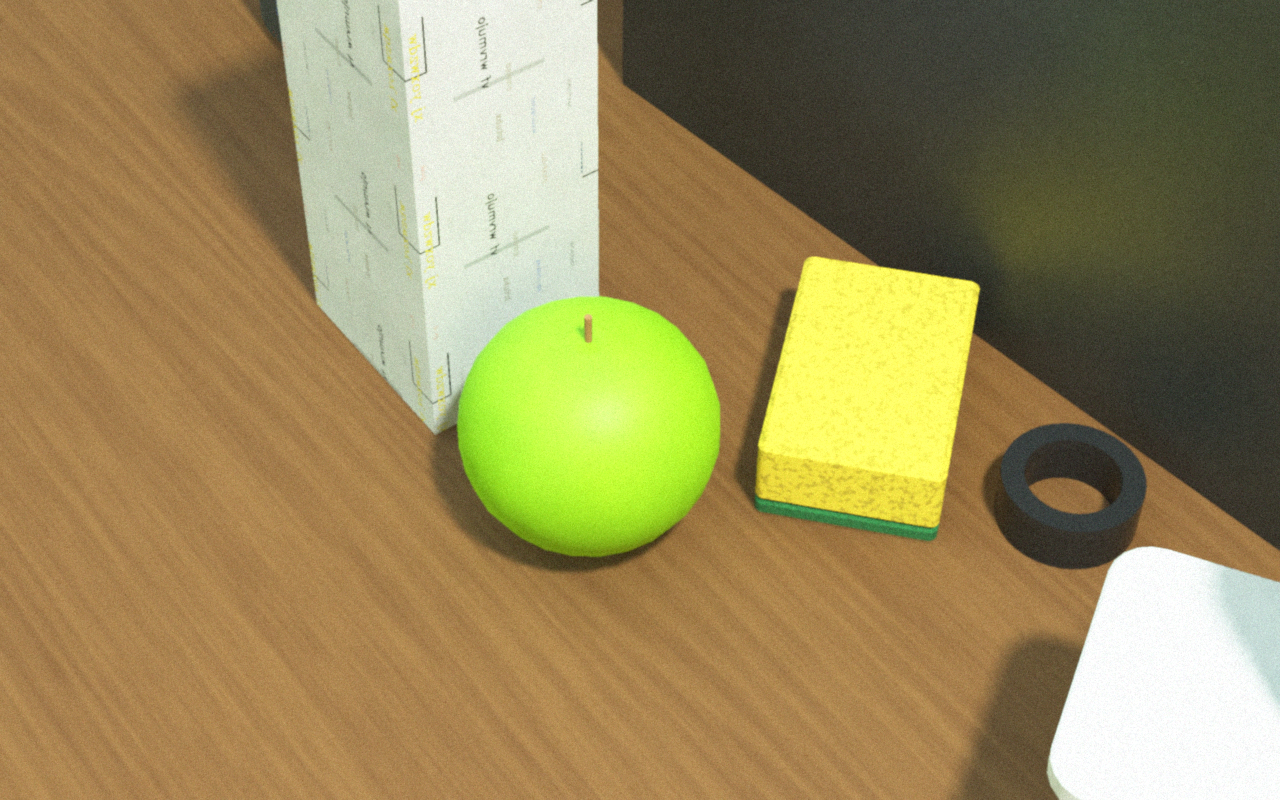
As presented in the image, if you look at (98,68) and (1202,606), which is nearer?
(1202,606)

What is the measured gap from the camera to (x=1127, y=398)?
2.496 ft

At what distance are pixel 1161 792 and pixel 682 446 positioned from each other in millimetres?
191

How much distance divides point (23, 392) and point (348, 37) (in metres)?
0.20

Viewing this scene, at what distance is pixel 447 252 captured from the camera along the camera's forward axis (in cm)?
71.7

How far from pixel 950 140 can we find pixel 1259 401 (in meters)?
0.14

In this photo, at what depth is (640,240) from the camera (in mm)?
840

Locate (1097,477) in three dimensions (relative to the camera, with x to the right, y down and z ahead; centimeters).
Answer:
(15.3, 2.6, 75.4)

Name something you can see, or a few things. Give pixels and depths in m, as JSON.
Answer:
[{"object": "sponge", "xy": [866, 399], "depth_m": 0.740}]

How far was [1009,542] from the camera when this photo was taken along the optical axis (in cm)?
74.1

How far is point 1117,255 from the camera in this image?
729 millimetres

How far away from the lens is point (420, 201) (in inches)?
27.36

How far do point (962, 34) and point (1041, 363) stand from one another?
0.12 metres

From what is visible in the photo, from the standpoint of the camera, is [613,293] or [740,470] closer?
[740,470]

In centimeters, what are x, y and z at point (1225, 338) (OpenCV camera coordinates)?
(18.4, -1.9, 70.9)

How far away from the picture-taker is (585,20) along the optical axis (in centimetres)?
69.1

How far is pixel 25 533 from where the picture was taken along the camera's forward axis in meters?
0.74

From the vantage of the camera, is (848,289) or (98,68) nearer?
(848,289)
